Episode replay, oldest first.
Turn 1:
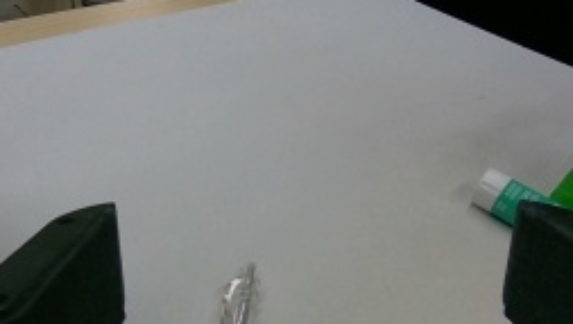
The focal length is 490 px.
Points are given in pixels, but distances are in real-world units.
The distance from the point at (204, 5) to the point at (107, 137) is 12.2 inches.
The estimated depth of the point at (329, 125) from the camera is 14.9 inches.
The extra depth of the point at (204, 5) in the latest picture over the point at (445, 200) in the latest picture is 10.4 inches.
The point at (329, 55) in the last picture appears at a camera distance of 18.8 inches.
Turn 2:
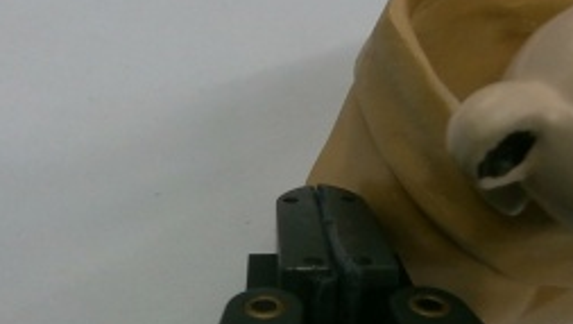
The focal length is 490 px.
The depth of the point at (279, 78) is 7.0 inches.
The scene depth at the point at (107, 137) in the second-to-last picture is 12.9 inches.
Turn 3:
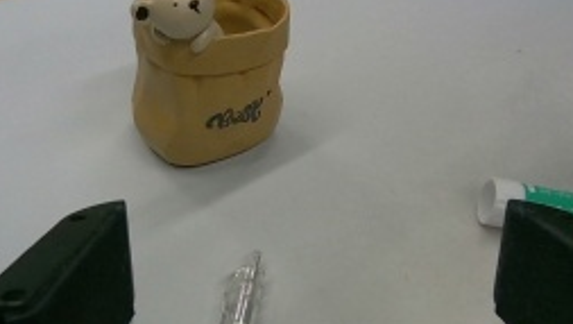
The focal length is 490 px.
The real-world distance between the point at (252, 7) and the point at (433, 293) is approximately 7.0 inches.
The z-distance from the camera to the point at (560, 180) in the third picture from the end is 14.3 inches.
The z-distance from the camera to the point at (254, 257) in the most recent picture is 8.9 inches.
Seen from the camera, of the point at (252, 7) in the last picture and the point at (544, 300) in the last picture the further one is the point at (252, 7) in the last picture.
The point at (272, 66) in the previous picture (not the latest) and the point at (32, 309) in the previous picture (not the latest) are 4.4 inches apart.
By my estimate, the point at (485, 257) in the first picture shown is 11.3 inches from the camera.
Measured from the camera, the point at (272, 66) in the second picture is 7.1 inches away.
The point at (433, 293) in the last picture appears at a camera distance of 9.1 inches.
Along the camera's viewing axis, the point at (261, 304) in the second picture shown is 2.7 inches out.
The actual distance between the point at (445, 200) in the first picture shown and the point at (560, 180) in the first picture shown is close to 4.1 inches.
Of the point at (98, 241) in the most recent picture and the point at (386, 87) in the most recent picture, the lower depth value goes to the point at (98, 241) in the most recent picture.
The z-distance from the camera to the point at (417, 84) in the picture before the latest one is 2.6 inches.
